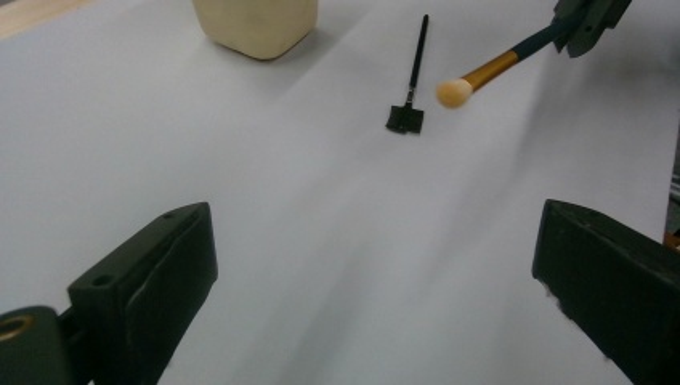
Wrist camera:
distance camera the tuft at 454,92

13.0 centimeters

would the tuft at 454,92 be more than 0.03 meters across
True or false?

False

